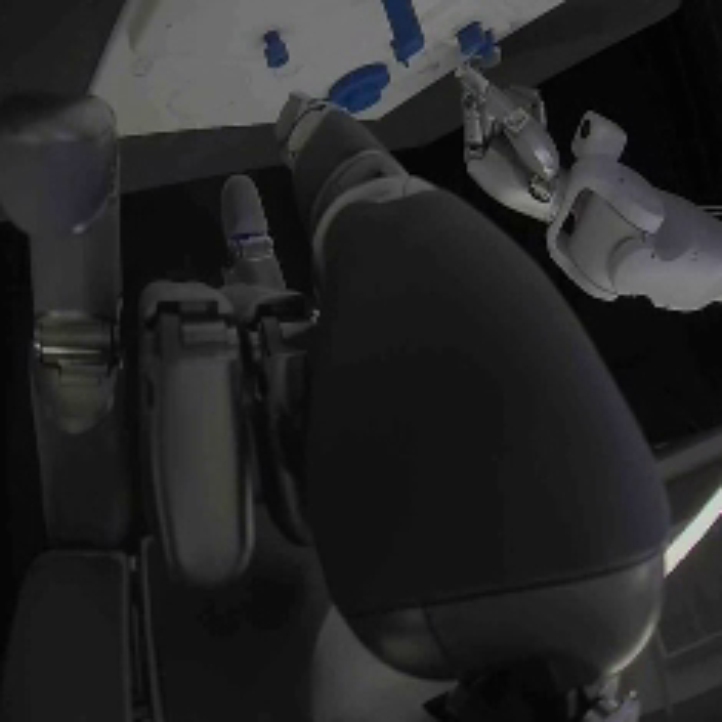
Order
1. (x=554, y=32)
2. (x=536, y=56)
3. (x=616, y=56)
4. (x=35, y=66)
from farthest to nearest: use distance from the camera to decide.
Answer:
1. (x=616, y=56)
2. (x=536, y=56)
3. (x=554, y=32)
4. (x=35, y=66)

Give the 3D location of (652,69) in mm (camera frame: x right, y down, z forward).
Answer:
(935, -676, 960)

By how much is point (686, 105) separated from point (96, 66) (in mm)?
1483

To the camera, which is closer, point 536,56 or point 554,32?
point 554,32

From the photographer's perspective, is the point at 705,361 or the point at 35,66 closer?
the point at 35,66

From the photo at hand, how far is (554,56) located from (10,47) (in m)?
0.672

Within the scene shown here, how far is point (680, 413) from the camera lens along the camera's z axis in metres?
1.143

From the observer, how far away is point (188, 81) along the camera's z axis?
0.758 ft

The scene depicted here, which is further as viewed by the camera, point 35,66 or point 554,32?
point 554,32

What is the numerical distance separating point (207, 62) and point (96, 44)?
7.2 centimetres

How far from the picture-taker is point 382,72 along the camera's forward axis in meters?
0.334

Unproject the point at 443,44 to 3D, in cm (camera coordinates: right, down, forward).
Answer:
(7.9, -23.0, 32.7)

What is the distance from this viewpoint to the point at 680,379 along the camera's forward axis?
1.116 m

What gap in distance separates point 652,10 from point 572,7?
0.256 meters

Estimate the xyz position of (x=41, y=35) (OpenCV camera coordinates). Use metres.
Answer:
(-0.164, -0.122, 0.141)

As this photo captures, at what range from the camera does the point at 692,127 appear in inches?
37.80

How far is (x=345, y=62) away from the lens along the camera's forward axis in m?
0.299

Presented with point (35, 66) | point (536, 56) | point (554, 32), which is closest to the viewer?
point (35, 66)

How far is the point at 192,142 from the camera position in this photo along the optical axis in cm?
33.9

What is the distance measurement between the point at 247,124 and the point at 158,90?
4.95 inches

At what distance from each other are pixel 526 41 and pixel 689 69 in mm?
1003

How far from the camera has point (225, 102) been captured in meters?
0.285

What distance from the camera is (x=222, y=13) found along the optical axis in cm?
16.4
